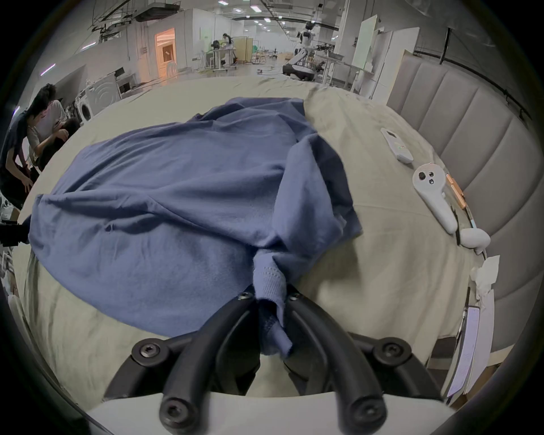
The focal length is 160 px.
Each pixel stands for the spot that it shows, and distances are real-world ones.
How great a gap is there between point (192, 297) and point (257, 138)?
0.201 metres

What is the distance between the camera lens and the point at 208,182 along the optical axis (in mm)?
145

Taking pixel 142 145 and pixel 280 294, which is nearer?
pixel 280 294

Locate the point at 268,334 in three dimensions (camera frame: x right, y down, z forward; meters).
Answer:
(-0.002, 0.069, 0.080)

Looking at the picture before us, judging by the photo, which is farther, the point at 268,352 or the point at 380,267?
the point at 380,267

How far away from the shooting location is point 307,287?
0.430ft

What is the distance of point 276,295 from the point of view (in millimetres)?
84

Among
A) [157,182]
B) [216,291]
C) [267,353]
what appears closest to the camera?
[267,353]

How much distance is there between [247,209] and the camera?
0.141m

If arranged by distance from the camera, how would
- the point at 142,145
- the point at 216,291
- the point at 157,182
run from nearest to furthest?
the point at 216,291 → the point at 157,182 → the point at 142,145

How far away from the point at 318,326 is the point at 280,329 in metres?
0.029

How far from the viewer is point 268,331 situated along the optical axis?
80 millimetres

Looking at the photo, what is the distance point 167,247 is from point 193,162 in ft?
0.360

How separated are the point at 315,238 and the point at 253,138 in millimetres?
162

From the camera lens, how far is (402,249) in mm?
157

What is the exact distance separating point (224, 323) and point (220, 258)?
6.4 cm

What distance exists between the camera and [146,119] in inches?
11.47

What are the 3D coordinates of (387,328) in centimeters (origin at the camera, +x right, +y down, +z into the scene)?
(11.6, 11.2, 10.9)

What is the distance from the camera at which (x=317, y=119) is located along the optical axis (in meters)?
0.303

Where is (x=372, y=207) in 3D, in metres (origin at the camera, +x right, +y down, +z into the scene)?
(0.131, -0.014, 0.185)

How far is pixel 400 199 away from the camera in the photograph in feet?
0.662

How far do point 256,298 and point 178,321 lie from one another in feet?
0.249

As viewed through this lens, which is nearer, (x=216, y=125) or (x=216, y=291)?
(x=216, y=291)
